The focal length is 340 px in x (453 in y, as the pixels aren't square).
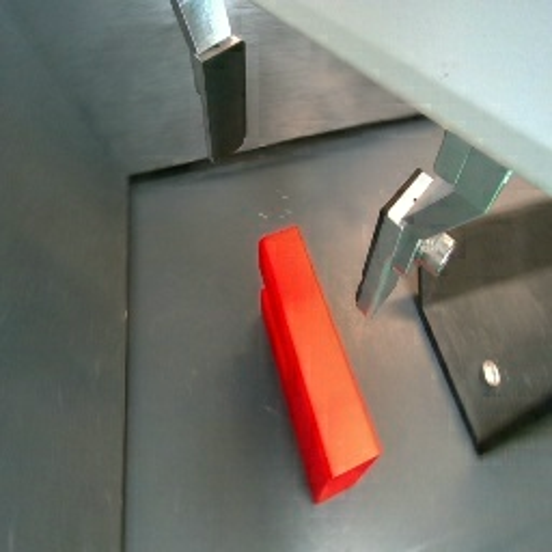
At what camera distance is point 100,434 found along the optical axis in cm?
18.9

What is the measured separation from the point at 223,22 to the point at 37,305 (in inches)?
6.02

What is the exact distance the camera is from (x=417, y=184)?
4.18 inches

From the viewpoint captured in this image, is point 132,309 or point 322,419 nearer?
point 322,419

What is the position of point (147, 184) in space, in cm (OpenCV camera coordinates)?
(-10.8, -6.2, 29.8)

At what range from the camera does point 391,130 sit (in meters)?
0.33

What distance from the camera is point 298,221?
0.28m

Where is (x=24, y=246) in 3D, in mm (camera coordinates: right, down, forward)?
(-144, -14, 196)

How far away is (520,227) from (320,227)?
0.14 m

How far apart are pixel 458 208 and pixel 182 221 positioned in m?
0.23

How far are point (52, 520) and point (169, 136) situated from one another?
0.22 metres

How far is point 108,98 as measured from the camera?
27.8 centimetres

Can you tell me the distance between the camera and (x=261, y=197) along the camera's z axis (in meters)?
0.29

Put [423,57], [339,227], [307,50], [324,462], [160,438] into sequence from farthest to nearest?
[307,50], [339,227], [160,438], [324,462], [423,57]

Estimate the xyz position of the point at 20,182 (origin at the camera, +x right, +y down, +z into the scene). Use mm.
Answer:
(-156, -45, 209)

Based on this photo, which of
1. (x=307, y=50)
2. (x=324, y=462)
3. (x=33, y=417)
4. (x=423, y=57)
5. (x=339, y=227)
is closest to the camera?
(x=423, y=57)

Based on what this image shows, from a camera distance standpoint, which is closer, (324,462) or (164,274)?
(324,462)

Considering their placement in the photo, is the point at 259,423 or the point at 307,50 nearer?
the point at 259,423

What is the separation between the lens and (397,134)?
325 mm

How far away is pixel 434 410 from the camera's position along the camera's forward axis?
213mm

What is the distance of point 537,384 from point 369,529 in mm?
129

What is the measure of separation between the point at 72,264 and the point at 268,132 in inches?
7.01

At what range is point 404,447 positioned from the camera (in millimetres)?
204
